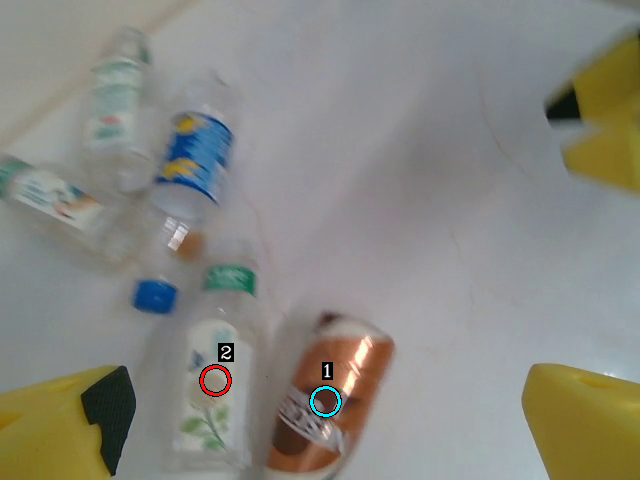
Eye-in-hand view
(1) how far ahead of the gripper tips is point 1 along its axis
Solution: ~0.099 meters
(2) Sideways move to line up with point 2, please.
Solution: 0.067 meters left
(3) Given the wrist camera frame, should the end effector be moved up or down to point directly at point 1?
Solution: Down
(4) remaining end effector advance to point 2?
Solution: ~0.110 meters
